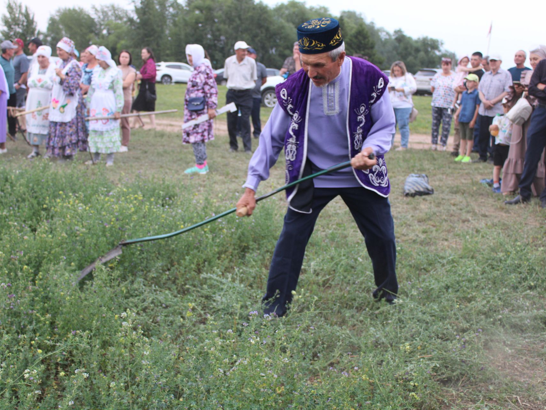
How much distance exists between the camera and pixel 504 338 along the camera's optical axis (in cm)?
342

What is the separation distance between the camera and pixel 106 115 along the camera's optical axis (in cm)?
835

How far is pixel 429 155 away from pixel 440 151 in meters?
0.96

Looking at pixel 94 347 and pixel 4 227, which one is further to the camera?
pixel 4 227

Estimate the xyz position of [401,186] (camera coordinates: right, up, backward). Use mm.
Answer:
(1859, 270, -7607)

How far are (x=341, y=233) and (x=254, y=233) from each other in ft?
3.32

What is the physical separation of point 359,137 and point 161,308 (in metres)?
1.79

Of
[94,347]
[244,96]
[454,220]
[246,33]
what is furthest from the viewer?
[246,33]

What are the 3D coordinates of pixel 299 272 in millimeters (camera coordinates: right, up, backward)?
(176, -450, -3534)

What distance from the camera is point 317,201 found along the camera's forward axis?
3412 millimetres

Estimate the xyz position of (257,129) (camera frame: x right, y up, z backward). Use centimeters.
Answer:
(-34, 161, -1134)

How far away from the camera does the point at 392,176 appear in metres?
8.26

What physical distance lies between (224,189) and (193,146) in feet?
4.65

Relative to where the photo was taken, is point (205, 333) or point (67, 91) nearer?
point (205, 333)

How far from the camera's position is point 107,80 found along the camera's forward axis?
826 cm

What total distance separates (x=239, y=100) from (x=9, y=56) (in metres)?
4.59

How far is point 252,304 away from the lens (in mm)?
3745

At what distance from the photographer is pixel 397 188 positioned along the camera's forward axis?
7.46 metres

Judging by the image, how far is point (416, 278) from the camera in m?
4.26

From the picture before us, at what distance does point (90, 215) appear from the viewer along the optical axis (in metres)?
4.60

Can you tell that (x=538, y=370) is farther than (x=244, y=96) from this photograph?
No

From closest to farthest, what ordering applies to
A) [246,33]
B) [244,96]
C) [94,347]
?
[94,347] → [244,96] → [246,33]

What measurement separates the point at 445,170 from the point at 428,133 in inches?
253
